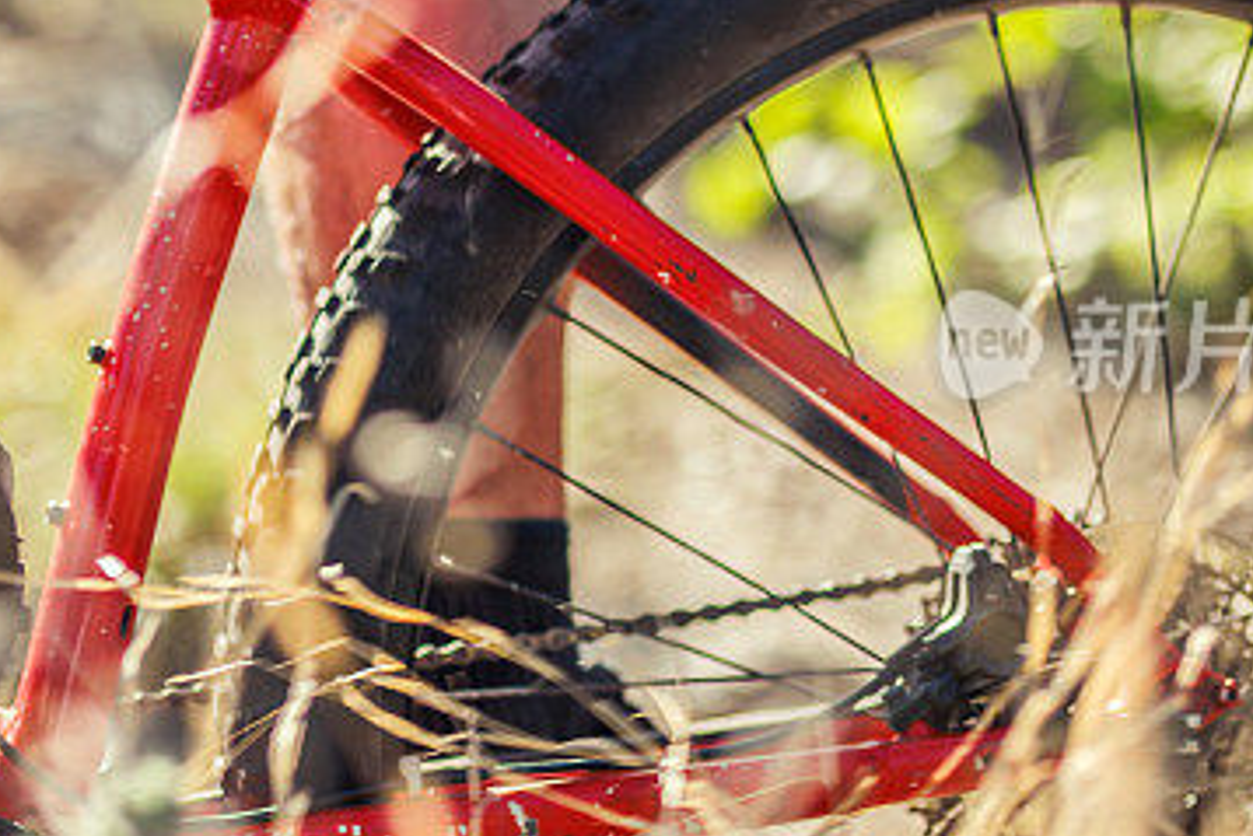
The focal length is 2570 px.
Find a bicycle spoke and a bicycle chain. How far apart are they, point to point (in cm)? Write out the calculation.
Bicycle spoke: pixel (1048, 260), depth ~ 111.7 cm
Bicycle chain: pixel (677, 620), depth ~ 108.3 cm
Difference across the image ~ 22.6 cm
Depth difference = 111.7 - 108.3 = 3.4 cm
Straight-line distance = sqrt(difference across the image**2 + depth difference**2) = sqrt(22.6**2 + 3.4**2) = 22.9 cm
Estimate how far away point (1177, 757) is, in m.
1.063
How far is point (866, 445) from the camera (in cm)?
107.9
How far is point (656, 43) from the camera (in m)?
1.002
